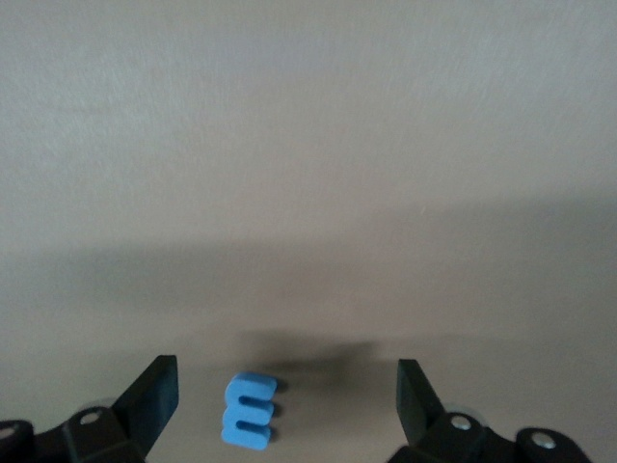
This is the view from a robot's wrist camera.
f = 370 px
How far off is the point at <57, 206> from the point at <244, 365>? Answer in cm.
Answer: About 12.1 centimetres.
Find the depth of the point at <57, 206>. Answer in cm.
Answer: About 18.1 centimetres.
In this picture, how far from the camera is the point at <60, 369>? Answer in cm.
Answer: About 20.0 centimetres.
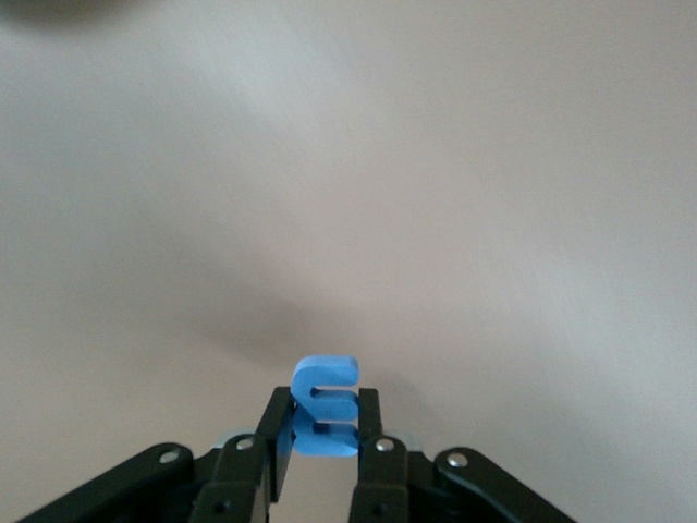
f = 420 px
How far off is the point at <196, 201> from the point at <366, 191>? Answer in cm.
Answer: About 8.4 centimetres.
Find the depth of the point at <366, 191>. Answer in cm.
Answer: About 20.3 centimetres.
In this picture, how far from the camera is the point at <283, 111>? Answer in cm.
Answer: About 20.2 centimetres.
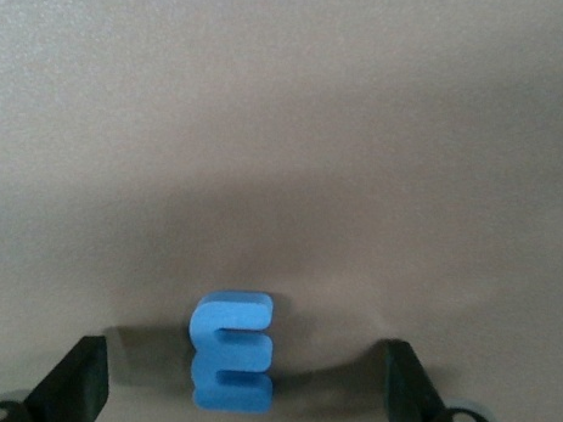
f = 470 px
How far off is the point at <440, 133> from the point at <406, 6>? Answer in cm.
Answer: About 3.4 centimetres.
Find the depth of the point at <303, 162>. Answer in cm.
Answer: About 13.1 centimetres.
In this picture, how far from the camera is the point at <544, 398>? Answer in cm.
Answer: About 15.2 centimetres.
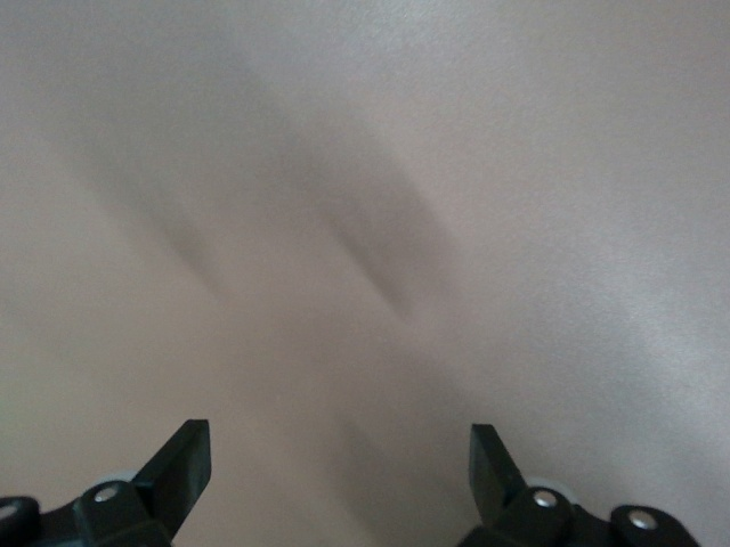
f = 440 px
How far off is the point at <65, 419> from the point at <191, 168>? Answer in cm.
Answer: About 19.6 centimetres.
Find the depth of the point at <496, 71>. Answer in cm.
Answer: About 18.8 centimetres.
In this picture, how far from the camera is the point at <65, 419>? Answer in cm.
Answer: About 28.9 centimetres.
